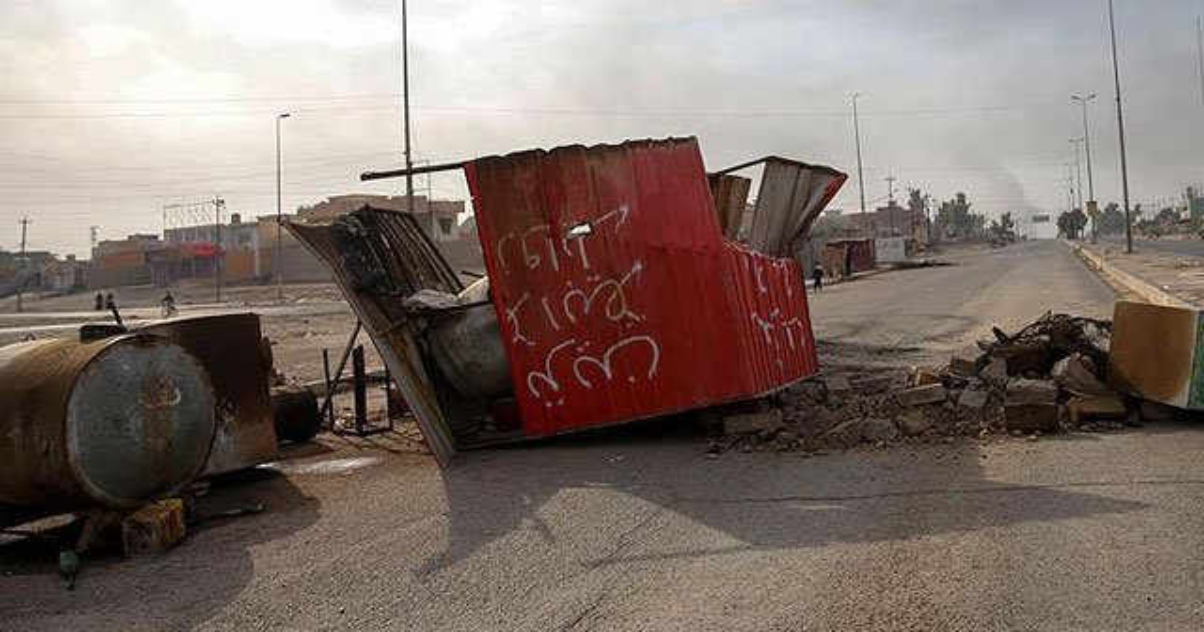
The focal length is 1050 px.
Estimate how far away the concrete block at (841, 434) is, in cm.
885.9
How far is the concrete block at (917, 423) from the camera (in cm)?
899.2
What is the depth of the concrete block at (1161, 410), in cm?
881.2
